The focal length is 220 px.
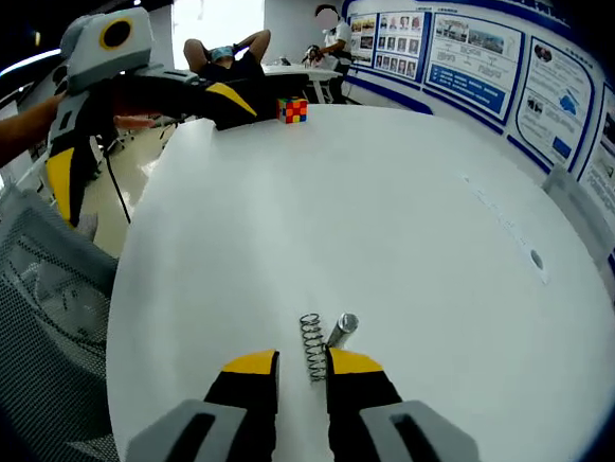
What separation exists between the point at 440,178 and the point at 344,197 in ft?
0.702

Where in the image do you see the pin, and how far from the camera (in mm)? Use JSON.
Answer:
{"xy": [342, 327], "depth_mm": 109}

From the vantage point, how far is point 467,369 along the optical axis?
0.131m

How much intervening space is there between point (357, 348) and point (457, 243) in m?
0.190

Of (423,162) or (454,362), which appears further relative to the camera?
(423,162)

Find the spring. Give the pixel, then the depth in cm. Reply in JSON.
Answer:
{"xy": [311, 348], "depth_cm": 15.0}

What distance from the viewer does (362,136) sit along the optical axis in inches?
17.74

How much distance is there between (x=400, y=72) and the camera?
7.545 feet

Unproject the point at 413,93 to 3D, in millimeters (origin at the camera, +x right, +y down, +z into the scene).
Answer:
(1366, -1800, 2263)

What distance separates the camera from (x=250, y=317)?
168mm

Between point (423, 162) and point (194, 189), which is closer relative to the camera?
point (194, 189)

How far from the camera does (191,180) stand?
1.011ft

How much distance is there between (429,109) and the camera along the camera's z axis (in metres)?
2.125

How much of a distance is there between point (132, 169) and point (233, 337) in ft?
9.257

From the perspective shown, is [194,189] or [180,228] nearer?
[180,228]

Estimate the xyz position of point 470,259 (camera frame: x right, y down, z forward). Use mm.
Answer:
(201, 31, 220)

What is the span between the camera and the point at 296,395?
4.93 inches

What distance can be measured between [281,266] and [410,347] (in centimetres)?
13.6

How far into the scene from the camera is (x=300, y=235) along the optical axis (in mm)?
234
